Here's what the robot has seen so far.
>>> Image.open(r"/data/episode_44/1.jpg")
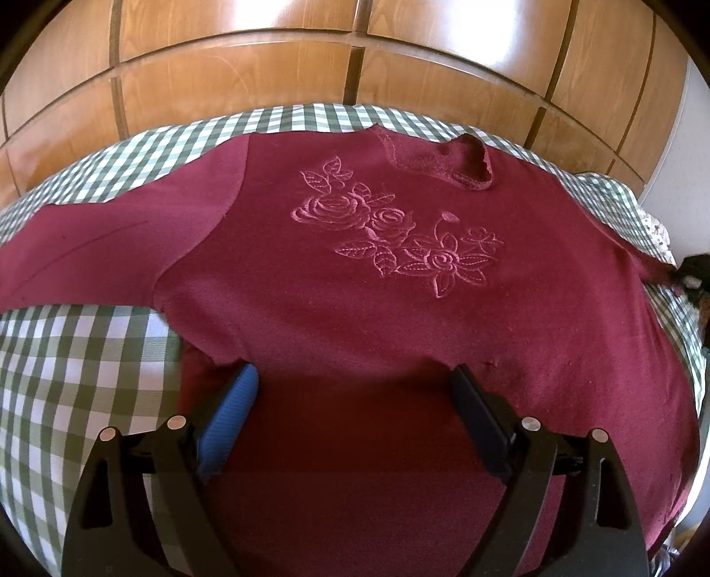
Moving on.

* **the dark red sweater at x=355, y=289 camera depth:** 0.13 metres
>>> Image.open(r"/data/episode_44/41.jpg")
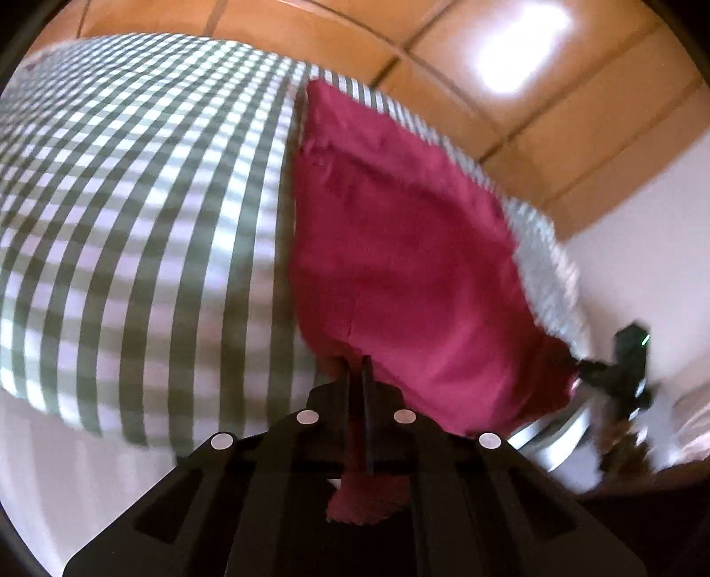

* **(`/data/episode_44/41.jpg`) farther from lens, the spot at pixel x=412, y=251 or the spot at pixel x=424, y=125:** the spot at pixel x=424, y=125
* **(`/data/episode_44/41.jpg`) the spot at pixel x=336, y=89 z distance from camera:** 0.31 metres
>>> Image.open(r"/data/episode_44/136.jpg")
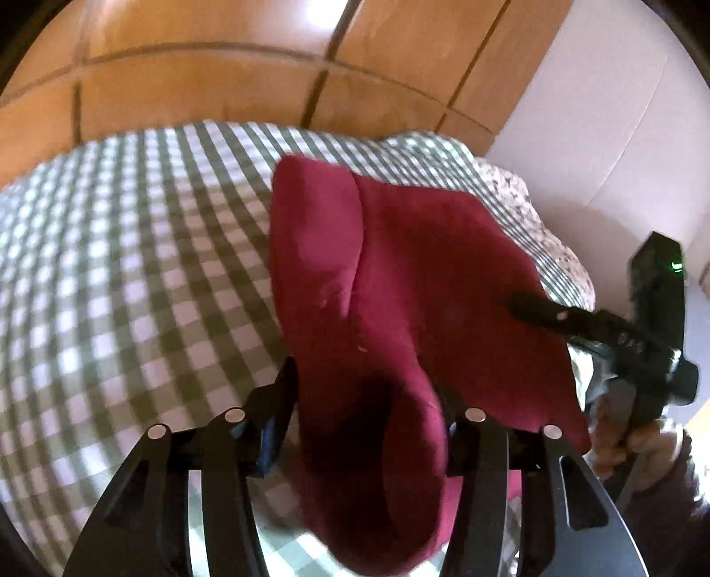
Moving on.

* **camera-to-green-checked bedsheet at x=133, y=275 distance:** 0.14 metres
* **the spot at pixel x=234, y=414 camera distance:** 0.07 metres
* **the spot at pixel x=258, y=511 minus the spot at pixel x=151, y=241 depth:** -0.07 metres
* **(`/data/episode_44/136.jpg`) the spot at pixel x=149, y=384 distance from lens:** 0.11 metres
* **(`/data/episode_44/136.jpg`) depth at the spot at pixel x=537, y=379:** 0.14 metres
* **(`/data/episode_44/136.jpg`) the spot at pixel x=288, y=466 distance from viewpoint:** 0.12 metres
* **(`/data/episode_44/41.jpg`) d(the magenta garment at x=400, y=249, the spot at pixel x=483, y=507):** 0.22 metres
